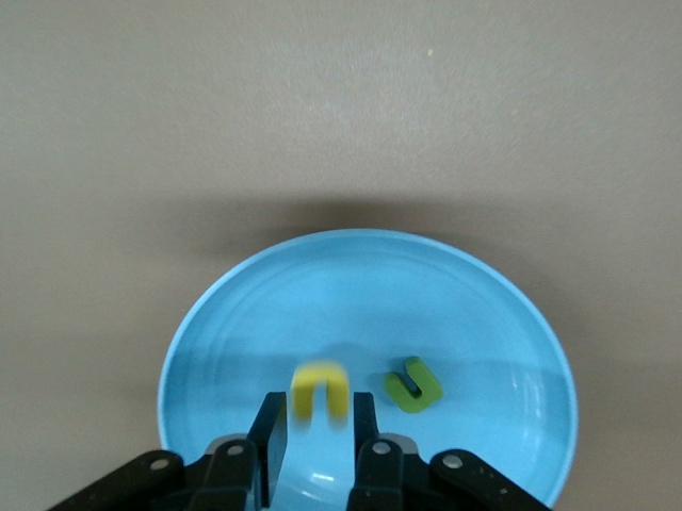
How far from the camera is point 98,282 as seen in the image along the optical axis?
0.699ft

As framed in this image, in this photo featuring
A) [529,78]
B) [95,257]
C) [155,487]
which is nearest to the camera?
[155,487]

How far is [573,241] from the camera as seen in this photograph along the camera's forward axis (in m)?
0.193

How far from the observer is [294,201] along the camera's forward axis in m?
0.197

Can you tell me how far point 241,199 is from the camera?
199mm

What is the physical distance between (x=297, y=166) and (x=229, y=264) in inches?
2.35

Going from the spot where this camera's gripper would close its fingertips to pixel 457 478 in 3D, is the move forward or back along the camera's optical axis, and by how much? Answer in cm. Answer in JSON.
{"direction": "back", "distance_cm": 6.2}

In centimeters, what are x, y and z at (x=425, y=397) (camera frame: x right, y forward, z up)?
(4.0, 20.2, -6.7)

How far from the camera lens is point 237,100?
0.618ft

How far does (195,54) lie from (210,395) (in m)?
0.164

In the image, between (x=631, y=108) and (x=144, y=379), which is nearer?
(x=631, y=108)

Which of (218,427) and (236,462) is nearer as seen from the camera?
(236,462)

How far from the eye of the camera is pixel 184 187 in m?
0.199

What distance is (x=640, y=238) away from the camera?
0.191m

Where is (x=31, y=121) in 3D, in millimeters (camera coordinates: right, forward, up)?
(-150, 197, 66)

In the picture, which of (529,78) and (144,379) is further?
(144,379)

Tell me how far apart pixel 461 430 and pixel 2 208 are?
0.259 metres

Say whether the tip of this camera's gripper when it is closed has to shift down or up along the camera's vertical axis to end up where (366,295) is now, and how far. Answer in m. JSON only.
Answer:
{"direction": "up", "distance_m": 0.045}

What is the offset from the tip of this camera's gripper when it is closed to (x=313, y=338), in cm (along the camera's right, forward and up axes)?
(-0.5, 4.1, 2.4)

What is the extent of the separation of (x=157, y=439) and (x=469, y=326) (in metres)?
0.184

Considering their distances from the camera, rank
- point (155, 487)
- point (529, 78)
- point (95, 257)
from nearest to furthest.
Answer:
point (155, 487) → point (529, 78) → point (95, 257)

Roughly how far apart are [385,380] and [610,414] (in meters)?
0.119

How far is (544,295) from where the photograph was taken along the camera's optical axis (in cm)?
20.0

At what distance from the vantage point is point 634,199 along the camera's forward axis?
0.187 metres

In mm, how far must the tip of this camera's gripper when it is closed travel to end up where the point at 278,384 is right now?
54

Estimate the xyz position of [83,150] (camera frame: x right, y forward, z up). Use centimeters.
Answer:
(-12.6, 19.8, 5.3)

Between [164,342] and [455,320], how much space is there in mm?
151
